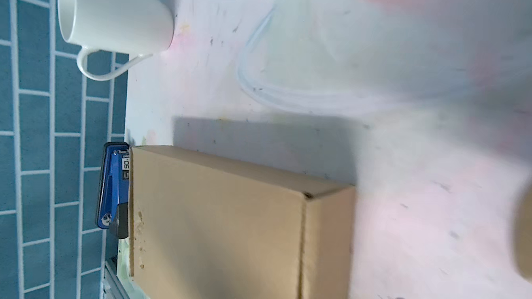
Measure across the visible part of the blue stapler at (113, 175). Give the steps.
True span ≈ 15.5 cm
Opposite edges: (112, 233), (114, 142)
Span in pixels = sqrt((114 - 112)^2 + (233 - 142)^2) = 91 px
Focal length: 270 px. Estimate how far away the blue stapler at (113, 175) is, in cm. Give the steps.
Depth = focal length * true span / span in pixels = 270 * 15.5 / 91 = 46.0 cm
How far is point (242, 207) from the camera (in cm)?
19.2
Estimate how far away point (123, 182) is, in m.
0.448
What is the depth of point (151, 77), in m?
0.397
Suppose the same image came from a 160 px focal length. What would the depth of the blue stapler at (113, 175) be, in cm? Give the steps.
Depth = focal length * true span / span in pixels = 160 * 15.5 / 91 = 27.3 cm
